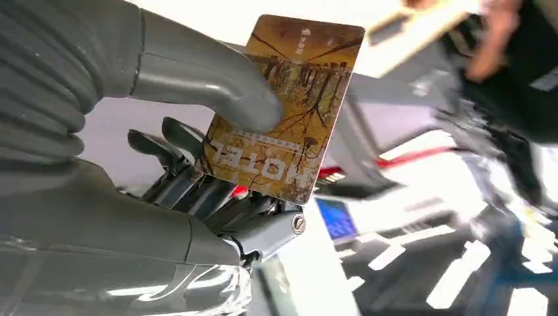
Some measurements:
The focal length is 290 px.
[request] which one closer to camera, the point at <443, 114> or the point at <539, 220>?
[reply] The point at <539, 220>.
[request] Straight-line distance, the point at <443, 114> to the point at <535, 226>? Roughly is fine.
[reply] Roughly 0.8 m.
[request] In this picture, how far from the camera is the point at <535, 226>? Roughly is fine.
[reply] Roughly 1.5 m.
